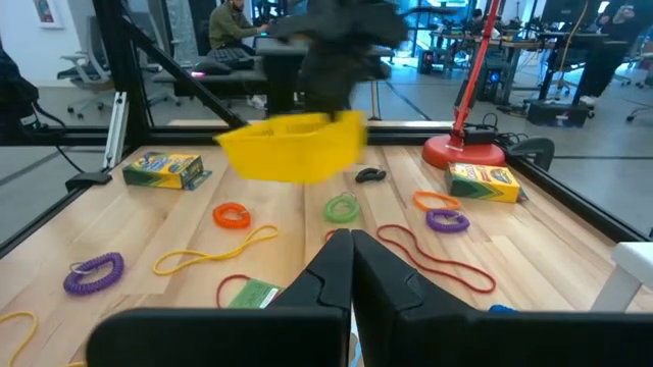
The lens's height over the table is 25.1 cm.
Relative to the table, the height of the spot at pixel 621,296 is 11.5 cm.
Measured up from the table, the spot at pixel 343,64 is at 19.3 cm.
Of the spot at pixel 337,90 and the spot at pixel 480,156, the spot at pixel 337,90 is higher.
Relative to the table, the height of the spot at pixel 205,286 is 0.0 cm.
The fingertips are 18.3 cm off the table.
